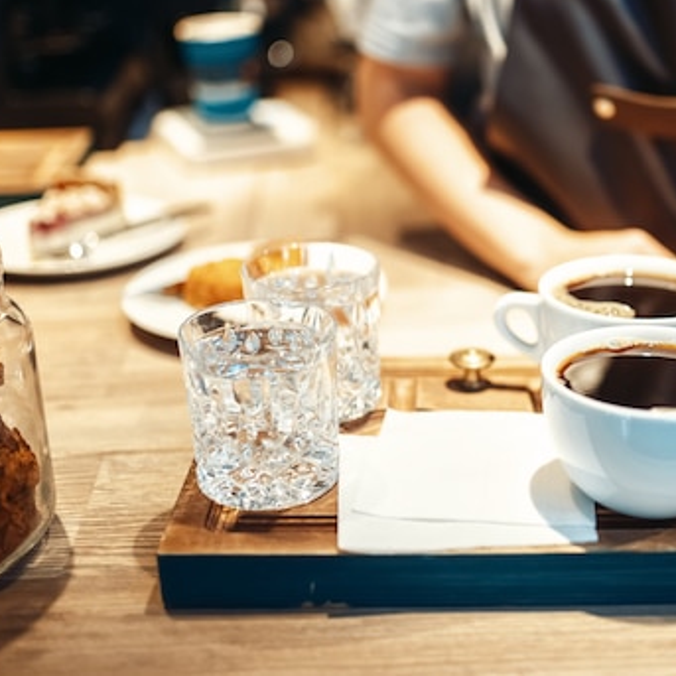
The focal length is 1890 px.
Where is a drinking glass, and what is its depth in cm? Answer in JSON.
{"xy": [261, 403], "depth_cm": 96.6}
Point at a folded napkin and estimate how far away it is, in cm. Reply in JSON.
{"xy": [458, 485], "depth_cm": 96.3}
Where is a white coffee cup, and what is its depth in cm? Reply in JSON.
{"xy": [659, 428], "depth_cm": 88.3}
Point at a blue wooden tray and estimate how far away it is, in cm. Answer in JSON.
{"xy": [481, 578], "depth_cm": 91.5}
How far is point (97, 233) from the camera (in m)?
1.39
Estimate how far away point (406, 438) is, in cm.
100.7
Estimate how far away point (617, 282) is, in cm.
108.9
